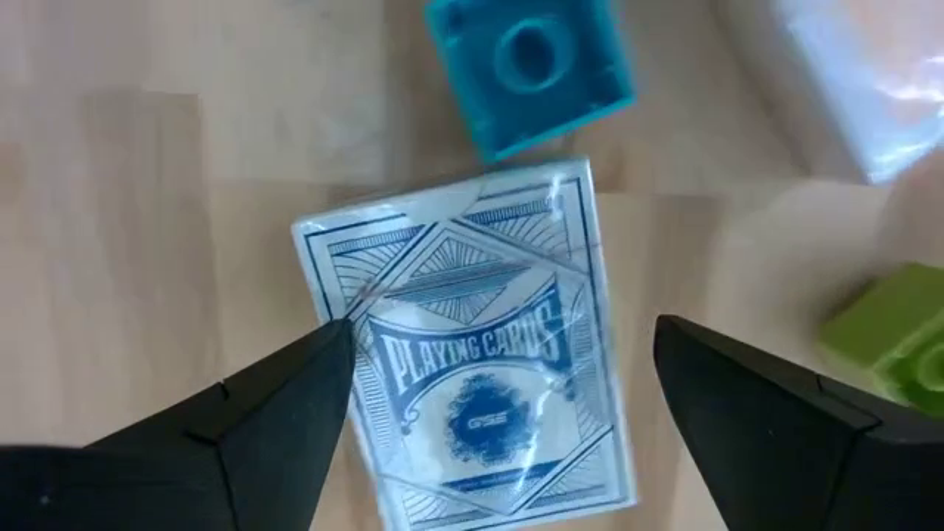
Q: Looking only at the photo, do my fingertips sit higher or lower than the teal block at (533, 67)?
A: lower
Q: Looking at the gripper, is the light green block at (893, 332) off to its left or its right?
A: right
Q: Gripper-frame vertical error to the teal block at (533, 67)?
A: 5.8 centimeters up
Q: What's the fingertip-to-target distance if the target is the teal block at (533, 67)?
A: approximately 5.9 centimeters
